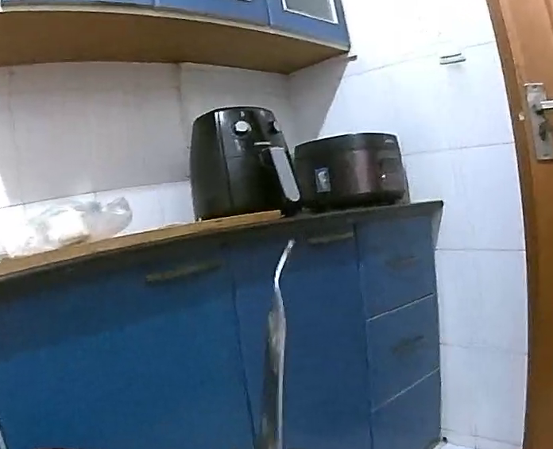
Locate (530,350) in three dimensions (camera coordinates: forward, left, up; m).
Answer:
(1.133, -0.675, -0.297)

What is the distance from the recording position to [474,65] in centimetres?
127.5

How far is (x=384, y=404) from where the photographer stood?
1.213m

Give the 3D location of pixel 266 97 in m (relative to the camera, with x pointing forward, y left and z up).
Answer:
(1.683, 0.032, 0.452)

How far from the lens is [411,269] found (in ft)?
4.335

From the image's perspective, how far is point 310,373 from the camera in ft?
3.344

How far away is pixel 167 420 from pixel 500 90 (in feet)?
3.877

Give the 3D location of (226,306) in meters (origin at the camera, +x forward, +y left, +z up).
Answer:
(0.873, 0.092, -0.148)

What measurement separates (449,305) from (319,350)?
1.893 feet

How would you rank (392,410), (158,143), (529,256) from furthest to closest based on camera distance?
(158,143) > (392,410) > (529,256)

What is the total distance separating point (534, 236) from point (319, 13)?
91.9 cm

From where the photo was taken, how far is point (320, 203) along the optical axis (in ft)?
4.435

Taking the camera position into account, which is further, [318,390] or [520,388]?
[520,388]

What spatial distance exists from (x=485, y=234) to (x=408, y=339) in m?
0.381

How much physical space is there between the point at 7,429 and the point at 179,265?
1.264 feet

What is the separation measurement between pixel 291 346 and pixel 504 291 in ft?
2.298

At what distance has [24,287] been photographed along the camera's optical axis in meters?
0.623

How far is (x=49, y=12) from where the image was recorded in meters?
0.886

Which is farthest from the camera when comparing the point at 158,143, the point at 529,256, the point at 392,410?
the point at 158,143

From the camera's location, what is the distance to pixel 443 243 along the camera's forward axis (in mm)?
1412

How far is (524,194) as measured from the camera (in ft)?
3.705

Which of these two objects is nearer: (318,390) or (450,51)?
(318,390)

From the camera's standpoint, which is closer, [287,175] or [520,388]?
[287,175]
